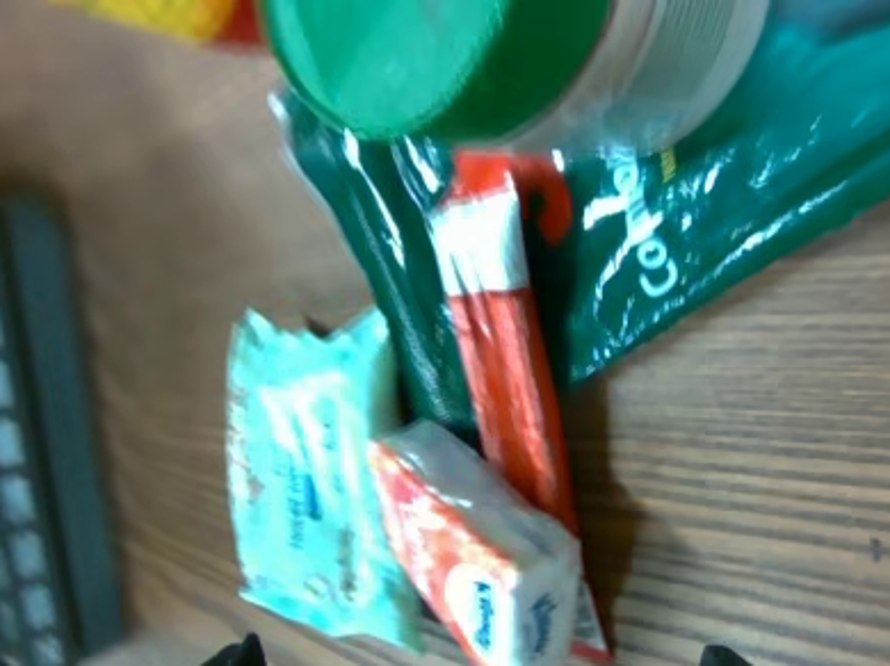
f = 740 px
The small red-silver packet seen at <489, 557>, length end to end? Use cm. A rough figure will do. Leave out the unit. 8
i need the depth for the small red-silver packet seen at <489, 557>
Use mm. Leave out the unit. 193
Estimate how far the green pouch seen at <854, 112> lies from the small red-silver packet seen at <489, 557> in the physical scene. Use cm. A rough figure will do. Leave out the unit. 13
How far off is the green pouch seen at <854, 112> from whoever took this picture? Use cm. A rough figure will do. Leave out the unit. 14
